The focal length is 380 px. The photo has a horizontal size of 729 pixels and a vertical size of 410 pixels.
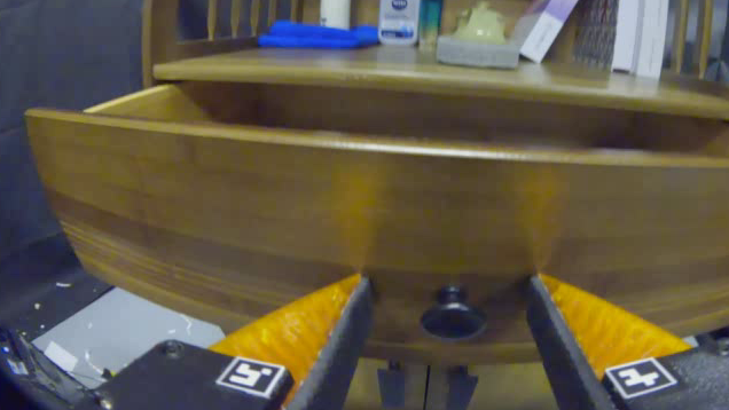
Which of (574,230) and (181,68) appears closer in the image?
(574,230)

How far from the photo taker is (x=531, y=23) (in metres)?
0.37

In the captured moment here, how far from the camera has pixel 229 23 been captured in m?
0.39

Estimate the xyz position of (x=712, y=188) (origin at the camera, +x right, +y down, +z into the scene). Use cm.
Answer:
(13.5, 0.0, 10.2)

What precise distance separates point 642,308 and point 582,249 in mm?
66

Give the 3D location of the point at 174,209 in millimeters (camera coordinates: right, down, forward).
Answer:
(-87, 6, 156)

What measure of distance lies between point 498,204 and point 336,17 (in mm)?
458

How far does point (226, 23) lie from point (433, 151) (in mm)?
383

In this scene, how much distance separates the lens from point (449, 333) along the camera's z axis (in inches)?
5.57

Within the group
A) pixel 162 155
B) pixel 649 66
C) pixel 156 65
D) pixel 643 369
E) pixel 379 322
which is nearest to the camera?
pixel 643 369

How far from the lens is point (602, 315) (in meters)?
0.10

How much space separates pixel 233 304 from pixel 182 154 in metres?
0.09

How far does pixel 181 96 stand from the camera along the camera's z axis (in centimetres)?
29.3

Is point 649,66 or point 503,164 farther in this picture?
point 649,66

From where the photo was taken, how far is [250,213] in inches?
5.77

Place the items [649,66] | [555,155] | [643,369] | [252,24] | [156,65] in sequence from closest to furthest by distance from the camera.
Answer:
[643,369], [555,155], [156,65], [649,66], [252,24]

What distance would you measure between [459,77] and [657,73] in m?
0.30

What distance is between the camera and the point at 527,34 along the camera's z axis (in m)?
0.36

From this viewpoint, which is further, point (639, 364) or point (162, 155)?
point (162, 155)

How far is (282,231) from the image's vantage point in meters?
0.15

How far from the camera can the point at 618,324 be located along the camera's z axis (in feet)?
0.30

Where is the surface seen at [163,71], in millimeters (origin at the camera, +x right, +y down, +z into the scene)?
(-186, -121, 280)

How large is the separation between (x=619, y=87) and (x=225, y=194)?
28.7 centimetres
